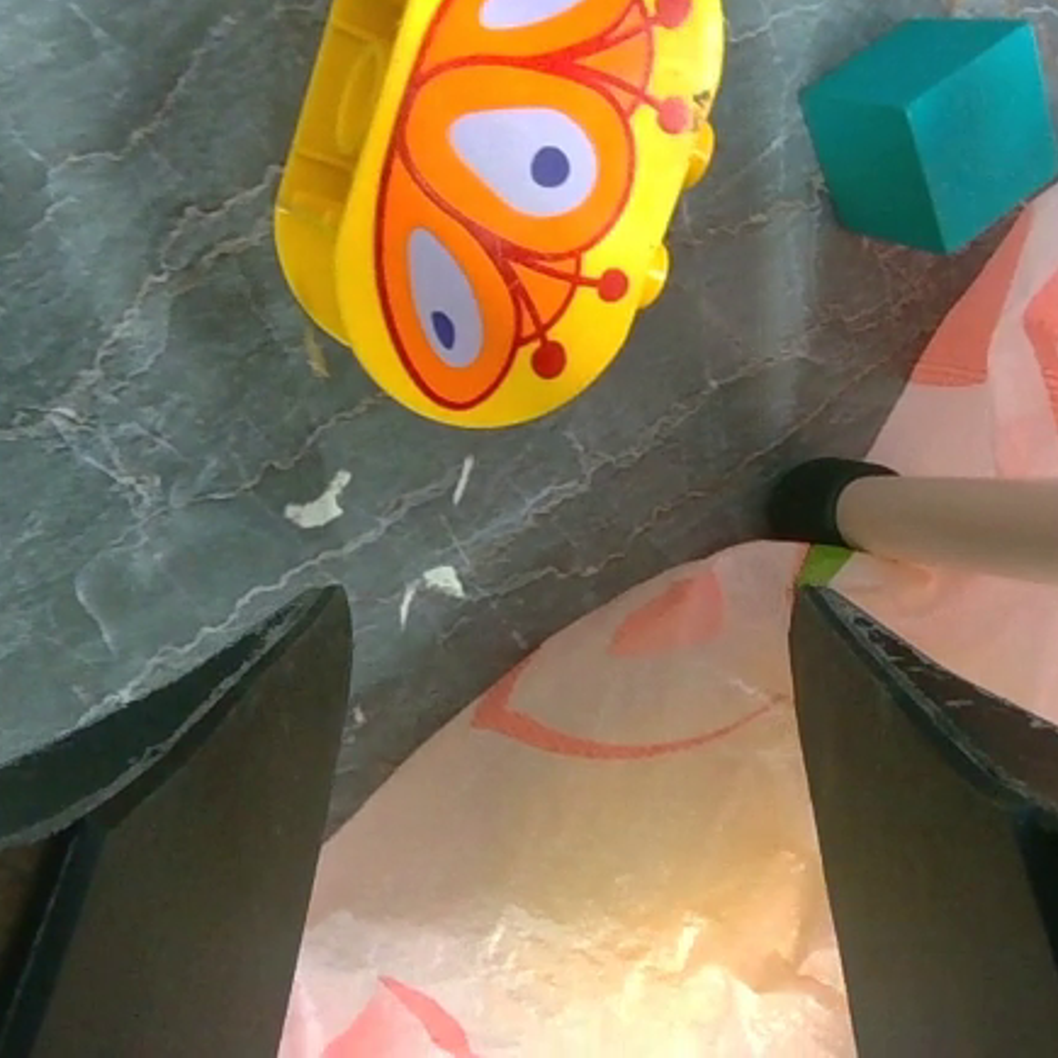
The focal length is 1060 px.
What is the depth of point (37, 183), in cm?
12.4
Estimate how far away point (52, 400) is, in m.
0.134
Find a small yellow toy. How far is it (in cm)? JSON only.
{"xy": [499, 152], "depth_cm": 11.5}
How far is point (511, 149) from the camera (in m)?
0.116
